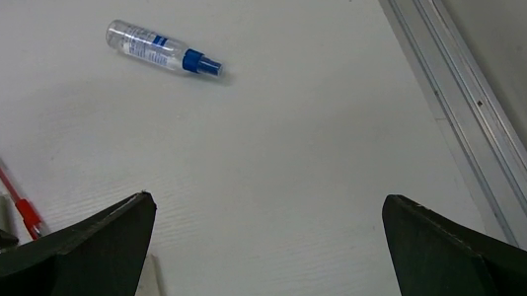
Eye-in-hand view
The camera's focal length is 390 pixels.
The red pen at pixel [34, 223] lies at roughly 14 inches from the camera.
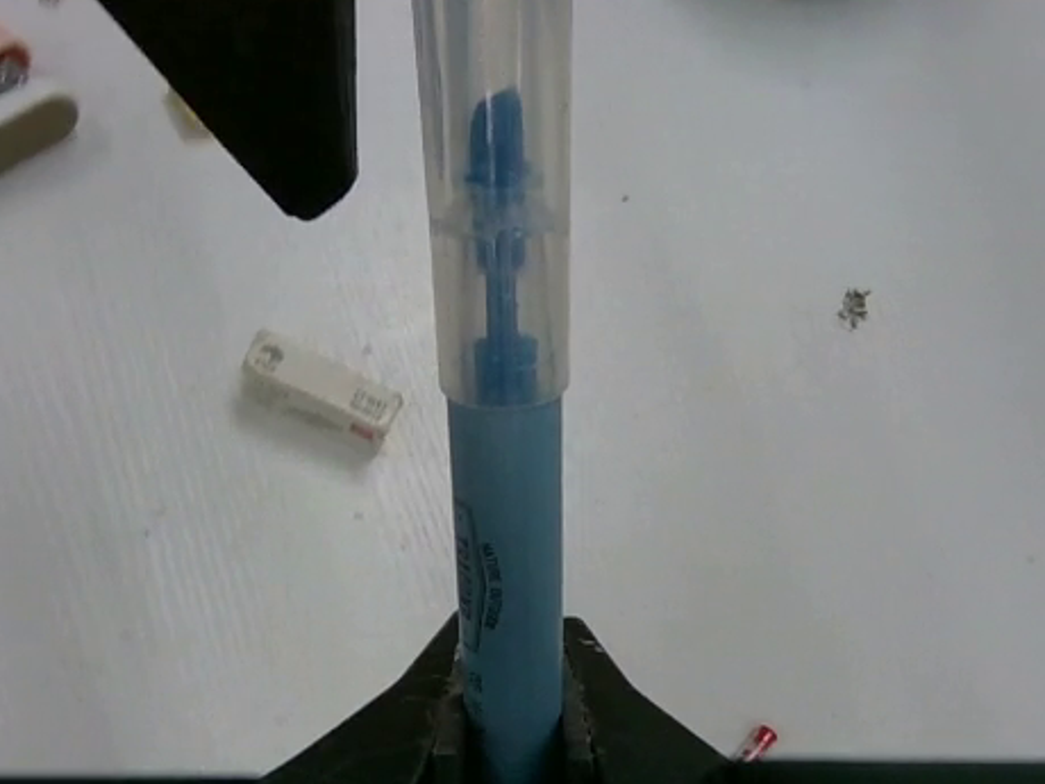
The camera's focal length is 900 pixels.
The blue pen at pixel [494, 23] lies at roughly 3 inches from the camera.
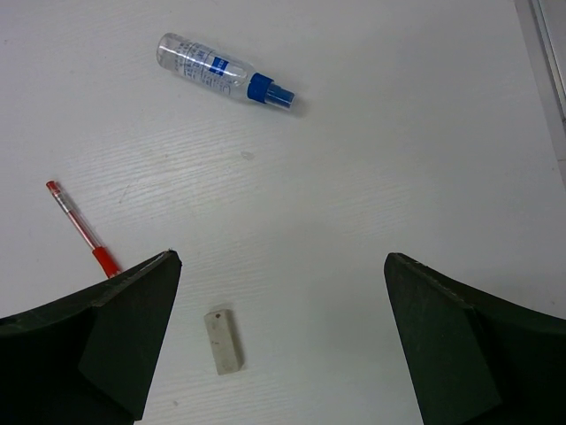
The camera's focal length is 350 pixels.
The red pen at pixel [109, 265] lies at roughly 13 inches from the camera.
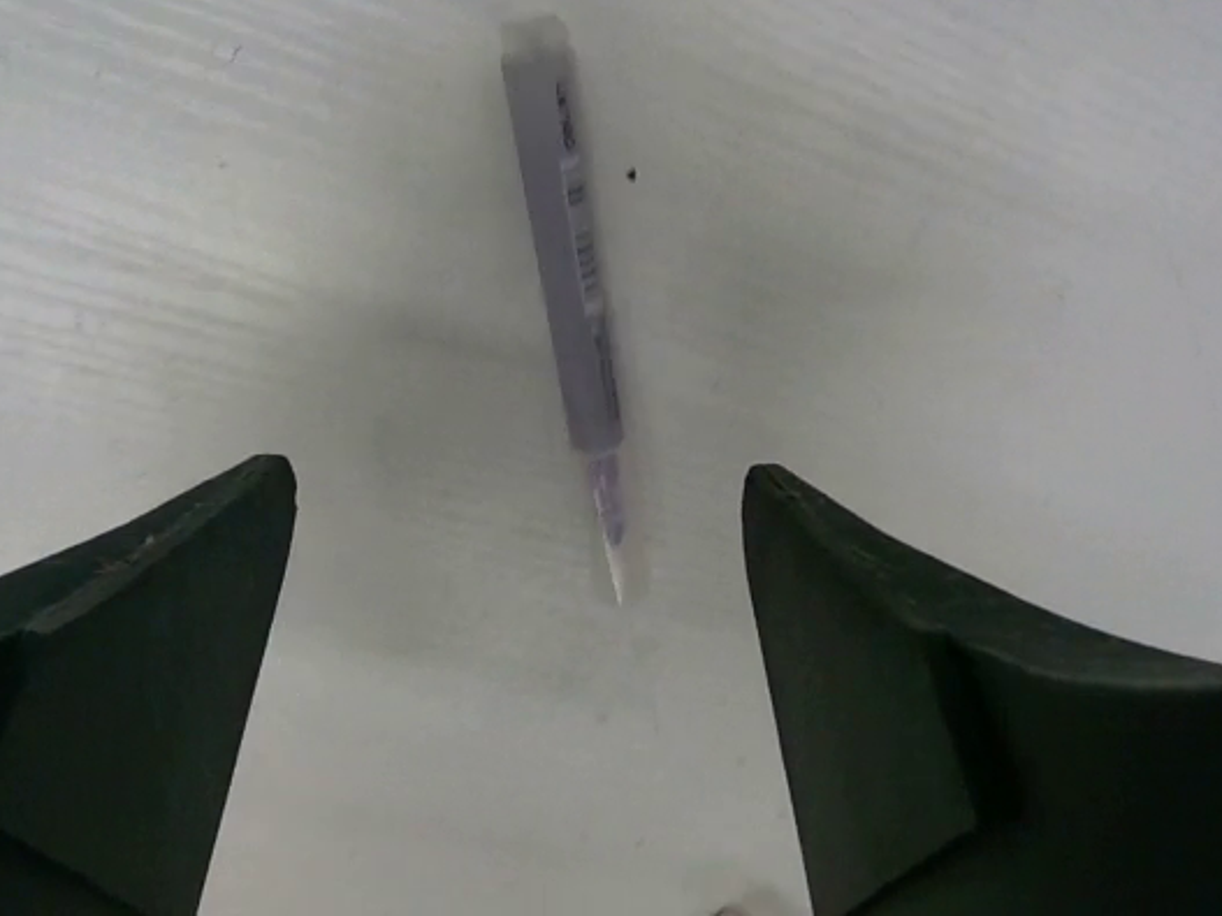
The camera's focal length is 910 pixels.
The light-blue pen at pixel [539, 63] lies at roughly 6 inches from the camera.
